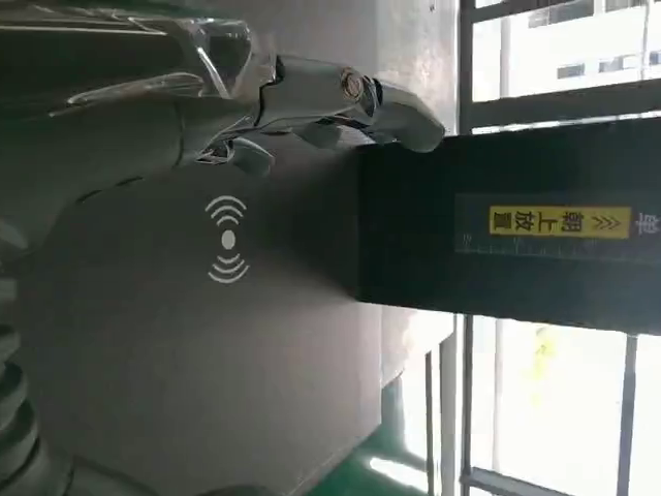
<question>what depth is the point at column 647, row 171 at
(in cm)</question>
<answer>Looks like 25.0cm.</answer>
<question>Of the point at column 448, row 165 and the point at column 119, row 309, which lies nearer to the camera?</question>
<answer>The point at column 119, row 309 is closer to the camera.</answer>
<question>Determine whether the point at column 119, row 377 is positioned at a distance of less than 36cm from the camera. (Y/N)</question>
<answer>Y</answer>
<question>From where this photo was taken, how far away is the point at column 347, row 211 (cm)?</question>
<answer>I'd estimate 36.4cm.</answer>
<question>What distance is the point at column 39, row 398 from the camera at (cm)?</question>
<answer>Roughly 16.5cm.</answer>
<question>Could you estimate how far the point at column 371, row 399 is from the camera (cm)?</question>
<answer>42.7cm from the camera.</answer>
